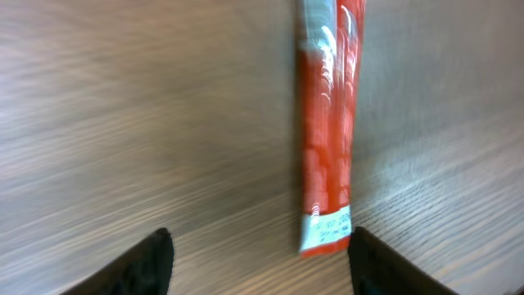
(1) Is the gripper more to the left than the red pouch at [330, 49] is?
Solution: yes
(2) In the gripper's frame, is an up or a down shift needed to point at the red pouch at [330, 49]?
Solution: up
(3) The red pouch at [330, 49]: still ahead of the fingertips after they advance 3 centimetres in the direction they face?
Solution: yes
